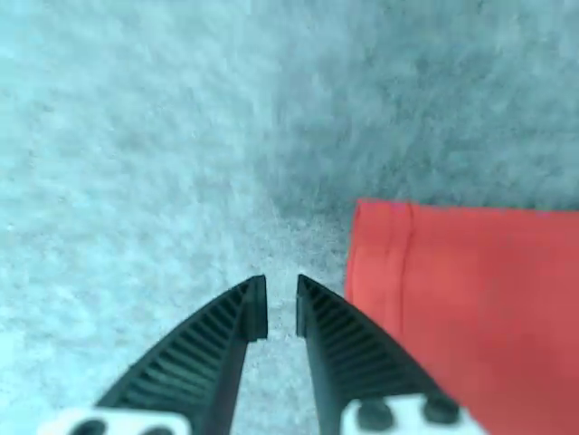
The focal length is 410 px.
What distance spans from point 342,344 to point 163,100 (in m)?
0.109

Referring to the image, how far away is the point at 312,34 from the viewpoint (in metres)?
0.143

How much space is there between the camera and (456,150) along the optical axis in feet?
0.484

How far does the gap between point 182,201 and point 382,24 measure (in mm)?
96

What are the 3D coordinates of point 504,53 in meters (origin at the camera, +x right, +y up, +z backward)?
(0.074, 0.056, -0.141)

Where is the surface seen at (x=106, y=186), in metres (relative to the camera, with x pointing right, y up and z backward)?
(-0.071, 0.012, -0.159)

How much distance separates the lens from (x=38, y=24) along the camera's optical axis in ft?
0.491

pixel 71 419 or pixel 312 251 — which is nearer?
pixel 71 419

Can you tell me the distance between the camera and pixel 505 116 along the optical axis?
144mm

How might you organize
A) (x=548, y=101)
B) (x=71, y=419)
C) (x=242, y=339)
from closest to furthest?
(x=71, y=419), (x=242, y=339), (x=548, y=101)

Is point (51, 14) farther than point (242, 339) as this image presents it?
Yes

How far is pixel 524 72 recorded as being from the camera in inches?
5.56

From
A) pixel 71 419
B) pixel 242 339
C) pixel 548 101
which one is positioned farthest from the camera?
pixel 548 101

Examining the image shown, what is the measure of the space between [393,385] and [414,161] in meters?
0.089

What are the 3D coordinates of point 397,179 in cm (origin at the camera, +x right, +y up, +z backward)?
(4.0, 1.4, -15.1)

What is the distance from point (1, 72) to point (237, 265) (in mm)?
115

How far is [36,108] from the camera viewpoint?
0.156 meters

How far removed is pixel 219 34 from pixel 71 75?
0.058 metres

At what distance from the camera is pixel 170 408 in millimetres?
79

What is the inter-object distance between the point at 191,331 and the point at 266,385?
0.252ft

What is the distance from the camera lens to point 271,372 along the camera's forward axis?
16.6 centimetres

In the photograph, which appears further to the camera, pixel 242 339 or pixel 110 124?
pixel 110 124

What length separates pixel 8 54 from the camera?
15.3 centimetres
